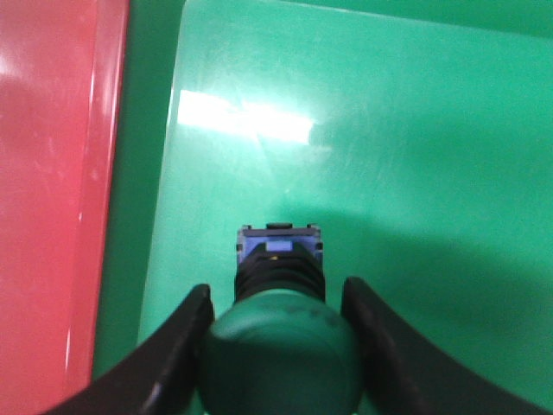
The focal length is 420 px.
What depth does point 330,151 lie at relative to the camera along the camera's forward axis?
0.206 meters

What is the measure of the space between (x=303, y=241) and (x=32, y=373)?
0.656ft

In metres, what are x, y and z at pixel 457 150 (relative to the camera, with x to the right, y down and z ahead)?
(0.085, -0.022, 0.197)

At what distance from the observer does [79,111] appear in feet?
0.732

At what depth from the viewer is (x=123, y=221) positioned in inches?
8.01

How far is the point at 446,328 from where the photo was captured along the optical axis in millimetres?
206

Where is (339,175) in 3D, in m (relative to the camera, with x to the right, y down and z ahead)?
(0.032, -0.011, 0.207)

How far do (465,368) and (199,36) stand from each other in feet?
0.610

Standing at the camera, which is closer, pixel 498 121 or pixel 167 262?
pixel 498 121

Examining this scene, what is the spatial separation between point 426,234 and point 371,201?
3.0cm

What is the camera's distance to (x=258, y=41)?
206 mm

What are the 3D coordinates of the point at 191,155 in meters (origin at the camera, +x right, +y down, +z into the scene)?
(-0.042, -0.022, 0.216)

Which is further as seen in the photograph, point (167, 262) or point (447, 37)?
point (167, 262)

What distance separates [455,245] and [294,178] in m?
0.082

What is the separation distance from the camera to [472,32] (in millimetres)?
189

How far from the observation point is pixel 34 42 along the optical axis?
223 mm

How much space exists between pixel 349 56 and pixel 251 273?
0.411 feet

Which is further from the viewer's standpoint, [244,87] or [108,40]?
[244,87]

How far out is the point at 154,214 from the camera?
22.2 cm

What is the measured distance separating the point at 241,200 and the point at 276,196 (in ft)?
0.060

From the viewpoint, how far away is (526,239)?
0.643 feet
